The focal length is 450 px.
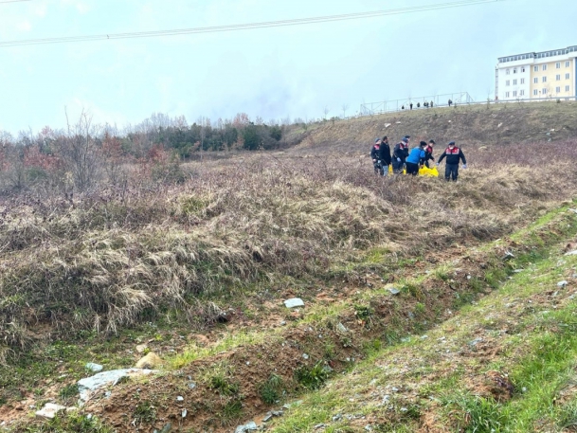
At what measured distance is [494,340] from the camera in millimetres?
4590

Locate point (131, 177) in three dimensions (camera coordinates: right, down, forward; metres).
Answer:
(-4.53, -1.12, 13.01)

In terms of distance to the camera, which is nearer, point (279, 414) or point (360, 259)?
point (279, 414)

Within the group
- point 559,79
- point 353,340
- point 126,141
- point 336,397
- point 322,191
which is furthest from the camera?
point 559,79

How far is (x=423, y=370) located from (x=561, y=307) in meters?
2.13

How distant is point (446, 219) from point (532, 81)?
3128 inches

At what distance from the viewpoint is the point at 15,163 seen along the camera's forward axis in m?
16.6

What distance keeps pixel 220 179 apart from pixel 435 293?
6.05 m

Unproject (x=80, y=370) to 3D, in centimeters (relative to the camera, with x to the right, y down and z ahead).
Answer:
(-218, 162, 474)

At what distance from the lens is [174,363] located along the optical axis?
4.69m

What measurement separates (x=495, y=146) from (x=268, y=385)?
27.8 meters

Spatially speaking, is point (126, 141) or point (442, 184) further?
point (126, 141)

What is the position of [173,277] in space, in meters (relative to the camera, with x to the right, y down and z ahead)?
(-1.60, 0.85, 6.30)

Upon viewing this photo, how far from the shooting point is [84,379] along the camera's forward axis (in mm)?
4524

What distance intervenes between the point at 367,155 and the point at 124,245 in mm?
20315

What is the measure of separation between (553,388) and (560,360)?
727 millimetres

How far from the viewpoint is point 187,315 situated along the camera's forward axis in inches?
231

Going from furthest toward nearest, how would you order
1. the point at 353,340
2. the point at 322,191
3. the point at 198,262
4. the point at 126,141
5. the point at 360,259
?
1. the point at 126,141
2. the point at 322,191
3. the point at 360,259
4. the point at 198,262
5. the point at 353,340

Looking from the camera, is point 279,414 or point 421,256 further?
point 421,256

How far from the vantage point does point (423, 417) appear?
3449 millimetres

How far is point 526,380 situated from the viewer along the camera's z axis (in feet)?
12.4

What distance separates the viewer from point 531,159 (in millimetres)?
18066

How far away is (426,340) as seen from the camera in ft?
17.4
